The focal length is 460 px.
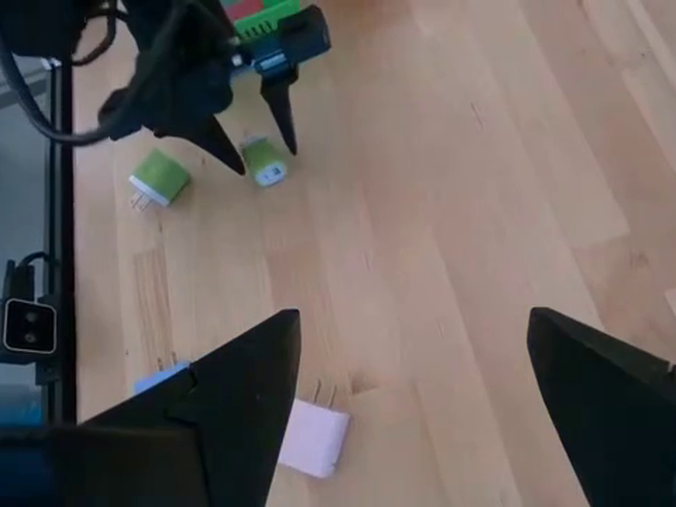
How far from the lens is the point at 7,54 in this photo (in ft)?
0.862

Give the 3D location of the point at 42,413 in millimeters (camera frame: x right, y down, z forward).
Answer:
(-246, 134, 405)

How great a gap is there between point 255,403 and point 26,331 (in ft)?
1.297

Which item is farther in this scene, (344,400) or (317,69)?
(317,69)

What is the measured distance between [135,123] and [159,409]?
1.052ft

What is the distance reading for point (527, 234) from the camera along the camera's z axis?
0.344 meters

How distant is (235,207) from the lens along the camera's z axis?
42.3 cm

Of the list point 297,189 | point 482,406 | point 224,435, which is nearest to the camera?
point 224,435

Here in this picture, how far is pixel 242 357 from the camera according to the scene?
0.080 meters

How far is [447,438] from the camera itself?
0.317m

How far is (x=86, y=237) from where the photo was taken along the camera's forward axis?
458mm

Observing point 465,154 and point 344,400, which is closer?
point 344,400

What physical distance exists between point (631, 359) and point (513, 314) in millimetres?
270

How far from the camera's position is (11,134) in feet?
5.741

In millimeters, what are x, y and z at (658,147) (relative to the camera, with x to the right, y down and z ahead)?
(252, -84, 336)

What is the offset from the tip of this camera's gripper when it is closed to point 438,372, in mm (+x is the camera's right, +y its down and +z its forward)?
(55, 70, 224)

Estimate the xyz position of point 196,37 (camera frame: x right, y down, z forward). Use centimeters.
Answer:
(-8.8, -13.5, 29.3)

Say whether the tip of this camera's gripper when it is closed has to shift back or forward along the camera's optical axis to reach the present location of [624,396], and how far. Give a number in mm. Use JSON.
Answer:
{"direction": "back", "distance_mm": 40}

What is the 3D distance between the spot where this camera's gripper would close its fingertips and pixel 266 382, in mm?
41

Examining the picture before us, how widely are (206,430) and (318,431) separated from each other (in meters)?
0.272

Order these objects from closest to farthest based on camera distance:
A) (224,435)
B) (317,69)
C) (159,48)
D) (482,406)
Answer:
(224,435), (159,48), (482,406), (317,69)

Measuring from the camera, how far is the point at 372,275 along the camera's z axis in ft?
1.208

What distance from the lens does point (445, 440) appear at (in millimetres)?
317

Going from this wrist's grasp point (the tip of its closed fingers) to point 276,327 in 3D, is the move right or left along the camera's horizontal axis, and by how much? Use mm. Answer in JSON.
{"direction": "left", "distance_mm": 32}

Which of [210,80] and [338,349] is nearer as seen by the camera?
[210,80]

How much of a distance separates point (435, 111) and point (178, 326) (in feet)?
0.952

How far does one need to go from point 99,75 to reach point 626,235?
55.1cm
